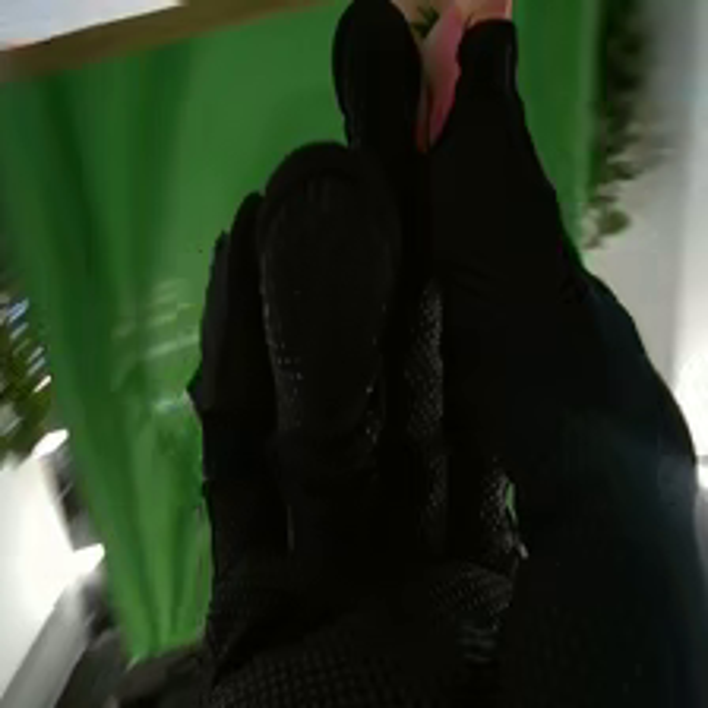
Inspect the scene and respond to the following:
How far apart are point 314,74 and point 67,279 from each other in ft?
2.813

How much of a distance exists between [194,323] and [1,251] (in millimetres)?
560

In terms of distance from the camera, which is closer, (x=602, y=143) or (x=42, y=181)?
(x=42, y=181)

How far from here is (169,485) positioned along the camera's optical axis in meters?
1.249

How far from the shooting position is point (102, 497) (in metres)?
1.207

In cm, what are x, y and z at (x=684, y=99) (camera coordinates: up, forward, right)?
(84.2, 210.7, 194.1)

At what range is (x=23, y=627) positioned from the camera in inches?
107.42

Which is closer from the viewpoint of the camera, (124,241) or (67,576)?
(124,241)

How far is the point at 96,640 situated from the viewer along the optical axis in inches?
121.88

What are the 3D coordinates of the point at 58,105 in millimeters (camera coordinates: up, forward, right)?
(412, 1056, -892)

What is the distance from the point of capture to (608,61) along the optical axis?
87.96 inches

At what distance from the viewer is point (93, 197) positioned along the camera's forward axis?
109.7 cm

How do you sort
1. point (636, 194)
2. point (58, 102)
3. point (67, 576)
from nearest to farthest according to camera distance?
point (58, 102)
point (636, 194)
point (67, 576)

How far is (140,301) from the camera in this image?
3.780 ft

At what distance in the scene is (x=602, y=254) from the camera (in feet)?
8.009

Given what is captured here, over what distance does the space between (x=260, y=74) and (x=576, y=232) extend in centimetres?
111.8

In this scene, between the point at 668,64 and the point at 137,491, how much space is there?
3.056 meters
